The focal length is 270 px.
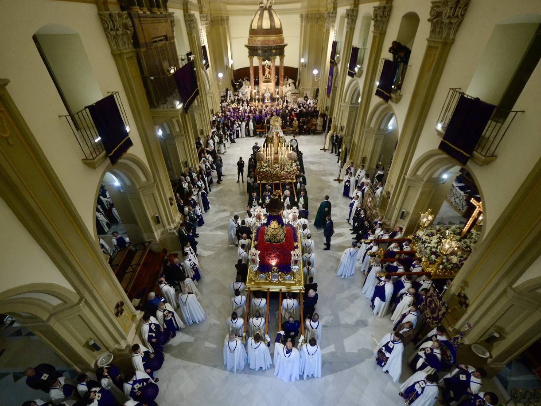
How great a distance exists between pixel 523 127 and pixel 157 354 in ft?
31.0

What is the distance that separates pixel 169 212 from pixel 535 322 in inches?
406

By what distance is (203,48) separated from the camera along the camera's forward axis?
18.4 meters

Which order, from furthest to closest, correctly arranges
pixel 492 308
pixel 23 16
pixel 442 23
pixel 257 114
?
1. pixel 257 114
2. pixel 442 23
3. pixel 492 308
4. pixel 23 16

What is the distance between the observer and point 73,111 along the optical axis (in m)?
6.98

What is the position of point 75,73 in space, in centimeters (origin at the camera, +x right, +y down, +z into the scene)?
(-479, -319, 660)

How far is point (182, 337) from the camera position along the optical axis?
25.3 feet

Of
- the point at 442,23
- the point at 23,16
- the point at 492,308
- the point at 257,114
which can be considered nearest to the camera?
the point at 23,16

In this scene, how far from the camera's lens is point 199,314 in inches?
311

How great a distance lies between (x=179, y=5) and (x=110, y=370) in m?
16.1

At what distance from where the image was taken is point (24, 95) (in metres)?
4.52

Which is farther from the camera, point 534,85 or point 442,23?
point 442,23

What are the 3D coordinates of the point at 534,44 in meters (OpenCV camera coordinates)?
(6.30, -3.77, 6.66)

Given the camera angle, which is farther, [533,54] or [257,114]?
[257,114]

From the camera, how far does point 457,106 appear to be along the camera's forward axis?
6.85 m

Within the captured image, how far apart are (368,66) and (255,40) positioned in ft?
40.5

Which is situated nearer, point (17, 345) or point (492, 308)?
point (492, 308)

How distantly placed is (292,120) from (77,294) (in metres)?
18.4

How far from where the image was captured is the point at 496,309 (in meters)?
5.92

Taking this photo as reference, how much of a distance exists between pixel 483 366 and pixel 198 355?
7011mm

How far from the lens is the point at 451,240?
27.6 ft

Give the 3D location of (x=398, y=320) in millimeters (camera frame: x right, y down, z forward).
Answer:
(3414, 3139, 7392)

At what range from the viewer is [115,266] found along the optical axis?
9.00 m
